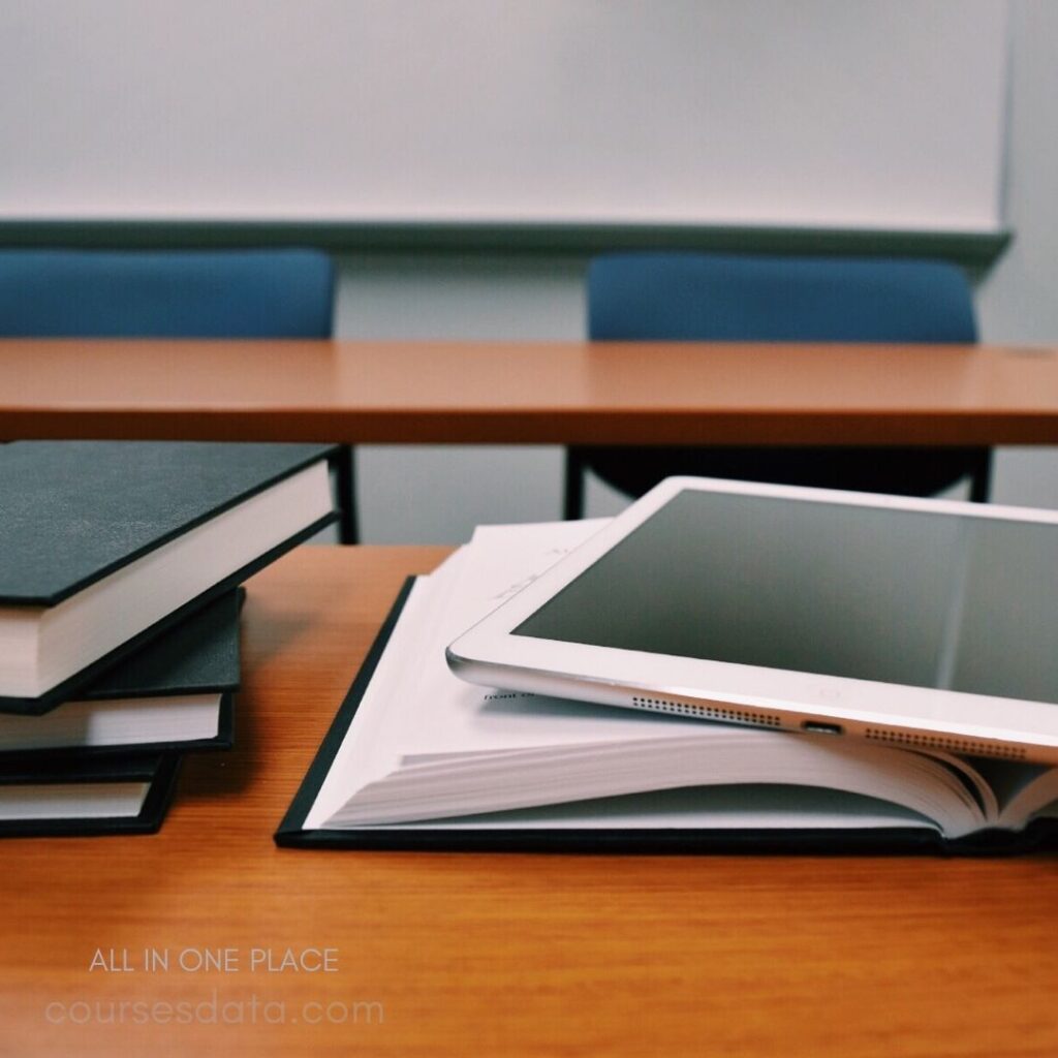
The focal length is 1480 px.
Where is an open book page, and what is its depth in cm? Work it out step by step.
Pixel: (565, 740)
Edge pixels: (364, 697), (977, 803)
Apparent size = √((977 - 364)² + (803 - 697)²) = 622 px
Actual size ≈ 16.6 cm
Depth = focal length × actual size / apparent size = 1480 × 16.6 / 622 = 39.5 cm
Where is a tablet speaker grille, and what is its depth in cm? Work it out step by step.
Pixel: (708, 711)
Edge pixels: (631, 701), (781, 721)
Apparent size = √((781 - 631)² + (721 - 701)²) = 151 px
Actual size ≈ 3.9 cm
Depth = focal length × actual size / apparent size = 1480 × 3.9 / 151 = 38.2 cm
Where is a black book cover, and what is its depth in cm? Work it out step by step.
Pixel: (181, 658)
Edge pixels: (82, 698), (238, 628)
Apparent size = √((238 - 82)² + (698 - 628)²) = 171 px
Actual size ≈ 4.8 cm
Depth = focal length × actual size / apparent size = 1480 × 4.8 / 171 = 41.5 cm
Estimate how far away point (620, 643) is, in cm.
40.7
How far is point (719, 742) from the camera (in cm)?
38.4
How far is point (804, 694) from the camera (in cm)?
38.3
